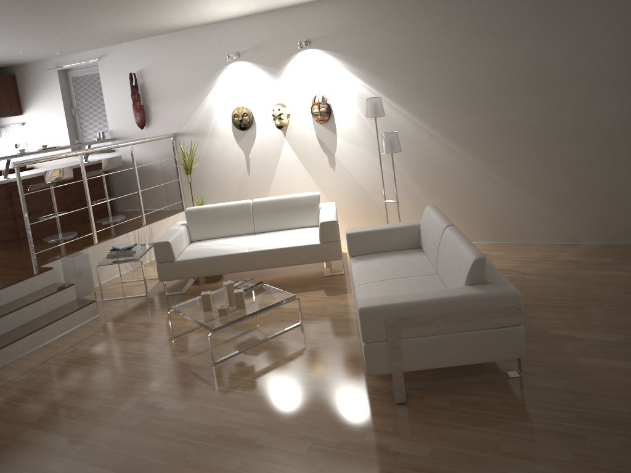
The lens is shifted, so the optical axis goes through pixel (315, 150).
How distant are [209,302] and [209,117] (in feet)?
10.9

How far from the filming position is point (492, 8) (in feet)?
17.3

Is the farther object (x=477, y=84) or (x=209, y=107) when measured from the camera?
(x=209, y=107)

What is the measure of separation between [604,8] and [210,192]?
4.94 metres

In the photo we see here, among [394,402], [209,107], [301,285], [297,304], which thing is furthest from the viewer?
[209,107]

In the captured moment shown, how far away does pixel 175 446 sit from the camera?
2.90 metres

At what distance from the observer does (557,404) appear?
2835 mm

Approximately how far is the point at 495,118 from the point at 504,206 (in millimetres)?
908

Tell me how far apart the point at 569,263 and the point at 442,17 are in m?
2.64

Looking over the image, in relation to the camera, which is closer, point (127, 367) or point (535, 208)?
point (127, 367)

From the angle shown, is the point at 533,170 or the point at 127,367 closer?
the point at 127,367

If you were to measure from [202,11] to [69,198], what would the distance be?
328 cm

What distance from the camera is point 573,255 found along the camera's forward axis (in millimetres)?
4956

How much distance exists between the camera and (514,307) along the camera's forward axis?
9.65 ft

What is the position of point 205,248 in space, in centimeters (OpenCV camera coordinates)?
(-109, 98, 535)

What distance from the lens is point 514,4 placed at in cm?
519

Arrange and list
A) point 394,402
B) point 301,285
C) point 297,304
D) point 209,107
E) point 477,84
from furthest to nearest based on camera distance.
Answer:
point 209,107
point 477,84
point 301,285
point 297,304
point 394,402

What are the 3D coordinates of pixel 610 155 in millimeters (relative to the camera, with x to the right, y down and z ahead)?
(2748, 49, 5028)

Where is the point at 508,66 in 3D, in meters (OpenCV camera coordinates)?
(1.89, -0.82, 5.30)

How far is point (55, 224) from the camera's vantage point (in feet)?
22.9

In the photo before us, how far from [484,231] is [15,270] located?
4723 mm

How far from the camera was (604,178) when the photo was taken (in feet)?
16.7

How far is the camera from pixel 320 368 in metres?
3.52
